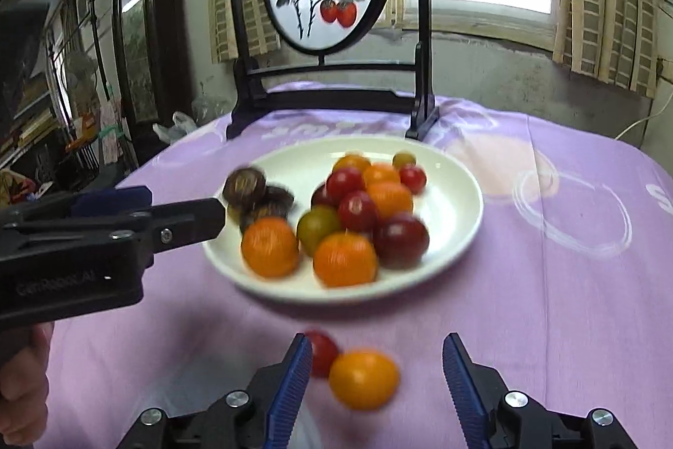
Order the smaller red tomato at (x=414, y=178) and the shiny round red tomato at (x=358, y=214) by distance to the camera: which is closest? shiny round red tomato
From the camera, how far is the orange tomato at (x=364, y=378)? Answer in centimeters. 15.1
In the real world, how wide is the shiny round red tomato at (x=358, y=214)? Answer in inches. 1.1
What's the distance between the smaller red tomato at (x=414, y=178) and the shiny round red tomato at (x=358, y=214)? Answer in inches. 4.2
